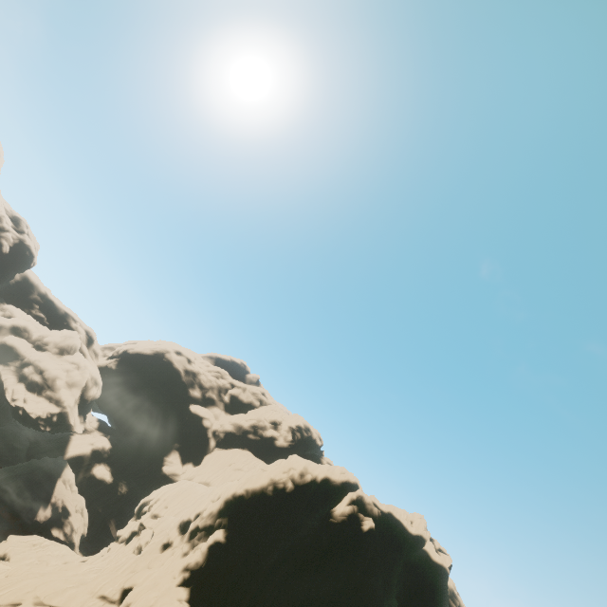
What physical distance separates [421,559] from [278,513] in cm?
2032

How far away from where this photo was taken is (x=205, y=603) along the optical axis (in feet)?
93.2

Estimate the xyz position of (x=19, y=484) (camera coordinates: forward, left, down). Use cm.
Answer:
(6016, 5630, 3581)

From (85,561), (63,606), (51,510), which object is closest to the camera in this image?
(63,606)

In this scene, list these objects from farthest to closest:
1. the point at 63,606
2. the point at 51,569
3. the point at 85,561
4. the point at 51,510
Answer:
the point at 51,510
the point at 85,561
the point at 51,569
the point at 63,606

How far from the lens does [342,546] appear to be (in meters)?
30.1

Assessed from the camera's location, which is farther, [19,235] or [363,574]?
[19,235]

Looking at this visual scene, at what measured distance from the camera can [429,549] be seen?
39.7 meters

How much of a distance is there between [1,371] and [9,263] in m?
27.1

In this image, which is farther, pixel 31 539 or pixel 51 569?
pixel 31 539

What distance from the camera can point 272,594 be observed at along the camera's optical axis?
3053 cm

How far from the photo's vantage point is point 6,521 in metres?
54.0

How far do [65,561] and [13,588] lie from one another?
2405cm

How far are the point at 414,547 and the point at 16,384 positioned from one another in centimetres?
8244

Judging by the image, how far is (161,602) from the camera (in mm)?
26766

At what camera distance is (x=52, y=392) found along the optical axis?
229ft

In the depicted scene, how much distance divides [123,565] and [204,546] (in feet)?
44.8

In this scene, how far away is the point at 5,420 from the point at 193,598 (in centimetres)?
6754

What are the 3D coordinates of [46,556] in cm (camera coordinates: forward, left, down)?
(4312, 3645, 3592)

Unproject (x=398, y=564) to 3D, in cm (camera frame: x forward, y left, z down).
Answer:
(3488, -1095, 3003)

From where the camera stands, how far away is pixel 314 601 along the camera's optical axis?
98.2ft

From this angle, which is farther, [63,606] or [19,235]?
[19,235]

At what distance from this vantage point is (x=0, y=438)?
69.1m
